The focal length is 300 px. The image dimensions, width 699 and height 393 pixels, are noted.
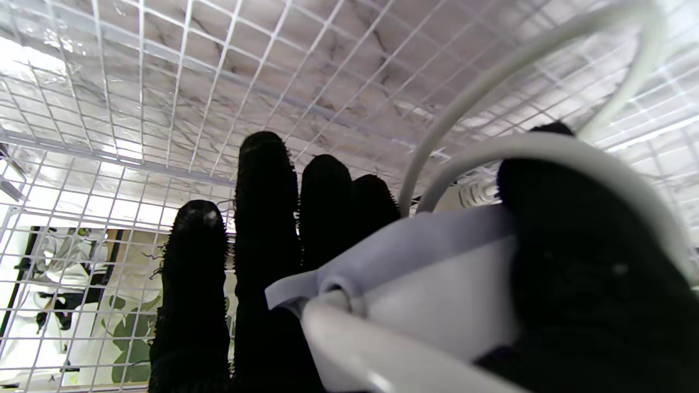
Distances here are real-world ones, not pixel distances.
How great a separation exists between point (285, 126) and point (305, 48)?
6.4cm

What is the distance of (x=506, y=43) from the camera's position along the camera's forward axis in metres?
0.135

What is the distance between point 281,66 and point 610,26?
147 mm

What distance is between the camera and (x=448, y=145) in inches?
8.39

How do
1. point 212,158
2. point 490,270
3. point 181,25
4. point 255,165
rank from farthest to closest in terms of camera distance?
point 212,158 > point 181,25 > point 255,165 > point 490,270

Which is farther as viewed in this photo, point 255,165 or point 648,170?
point 648,170

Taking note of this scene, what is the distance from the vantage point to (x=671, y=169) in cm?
24.3

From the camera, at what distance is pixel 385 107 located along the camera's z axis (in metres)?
0.177

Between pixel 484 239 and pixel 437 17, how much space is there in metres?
0.103

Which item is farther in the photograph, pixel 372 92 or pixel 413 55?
pixel 372 92

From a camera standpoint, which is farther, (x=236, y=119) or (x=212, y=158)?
(x=212, y=158)

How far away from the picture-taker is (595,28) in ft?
0.411

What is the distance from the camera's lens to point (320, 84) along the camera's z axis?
0.161 metres

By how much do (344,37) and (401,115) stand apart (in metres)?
0.065

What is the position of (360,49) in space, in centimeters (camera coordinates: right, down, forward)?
(0.8, -7.0, 13.9)

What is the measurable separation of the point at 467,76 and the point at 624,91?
0.091m

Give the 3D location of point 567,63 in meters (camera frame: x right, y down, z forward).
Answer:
(0.110, -0.067, 0.145)

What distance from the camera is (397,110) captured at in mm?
179

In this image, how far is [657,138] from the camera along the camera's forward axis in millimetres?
202

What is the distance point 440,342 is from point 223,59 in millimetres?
152

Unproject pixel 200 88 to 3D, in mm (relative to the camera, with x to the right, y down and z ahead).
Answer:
(-78, -62, 164)

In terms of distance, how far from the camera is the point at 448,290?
6.5 cm

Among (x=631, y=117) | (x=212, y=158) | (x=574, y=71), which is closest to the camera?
(x=574, y=71)
